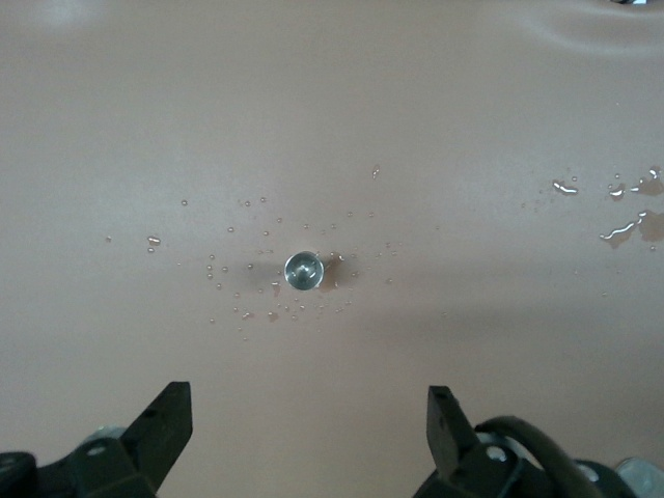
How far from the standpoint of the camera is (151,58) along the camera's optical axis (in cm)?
59.0

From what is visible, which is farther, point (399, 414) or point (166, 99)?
point (399, 414)

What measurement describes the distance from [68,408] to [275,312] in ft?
1.152

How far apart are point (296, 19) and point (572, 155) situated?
472mm

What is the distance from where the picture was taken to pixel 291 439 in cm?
63.0

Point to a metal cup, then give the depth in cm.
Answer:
(304, 271), 59.3 cm

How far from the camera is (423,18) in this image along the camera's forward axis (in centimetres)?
60.3

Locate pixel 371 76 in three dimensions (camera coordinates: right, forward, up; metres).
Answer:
(0.055, 0.605, 0.267)

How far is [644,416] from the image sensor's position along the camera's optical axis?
65.1cm

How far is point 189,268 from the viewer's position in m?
0.609

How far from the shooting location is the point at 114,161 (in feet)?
1.952

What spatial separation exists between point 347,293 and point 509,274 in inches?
10.16

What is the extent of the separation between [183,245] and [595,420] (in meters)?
0.713

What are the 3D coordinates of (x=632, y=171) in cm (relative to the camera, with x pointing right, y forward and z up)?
(47.0, 63.0, 12.9)

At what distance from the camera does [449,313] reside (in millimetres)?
629

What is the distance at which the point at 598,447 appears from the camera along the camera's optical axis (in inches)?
25.62
